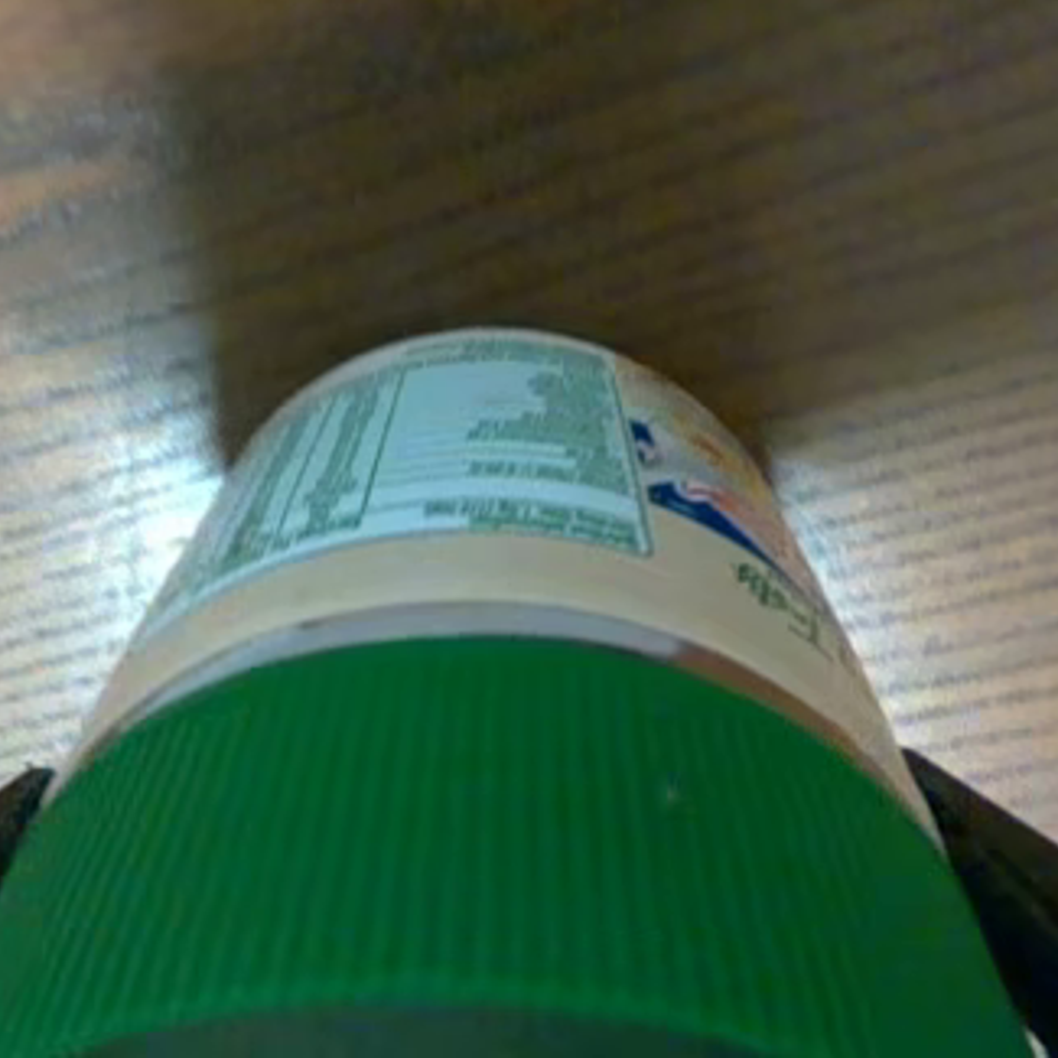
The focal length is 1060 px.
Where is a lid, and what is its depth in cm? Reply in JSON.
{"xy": [441, 841], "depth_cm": 5.3}
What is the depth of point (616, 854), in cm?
5.3
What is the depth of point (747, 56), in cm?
10.3
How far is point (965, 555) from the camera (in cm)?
12.4
